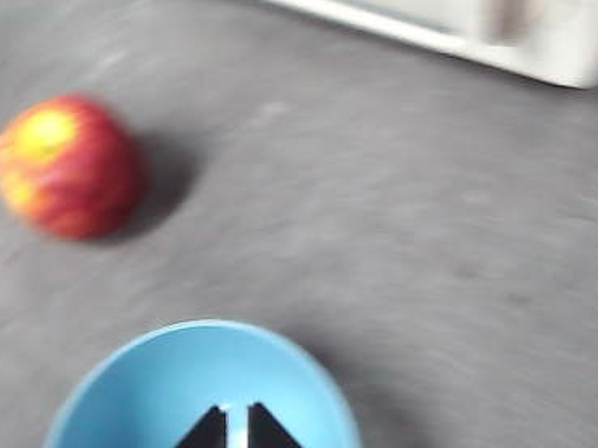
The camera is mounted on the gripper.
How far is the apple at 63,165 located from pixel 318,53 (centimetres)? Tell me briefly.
Straight line: 16.9 cm.
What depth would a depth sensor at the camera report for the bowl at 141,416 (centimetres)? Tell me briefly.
It's about 30.6 cm away.
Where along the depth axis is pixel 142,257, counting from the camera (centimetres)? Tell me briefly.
I'd estimate 38.1 cm.
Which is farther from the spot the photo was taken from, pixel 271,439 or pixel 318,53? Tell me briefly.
That's pixel 318,53.
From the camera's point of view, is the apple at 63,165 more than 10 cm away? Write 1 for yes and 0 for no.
1
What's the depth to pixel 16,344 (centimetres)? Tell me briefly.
That's 36.7 cm.
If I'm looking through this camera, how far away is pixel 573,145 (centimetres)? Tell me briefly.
It's roughly 36.7 cm from the lens.
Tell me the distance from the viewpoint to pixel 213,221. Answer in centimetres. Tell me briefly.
It's roughly 38.4 cm from the lens.
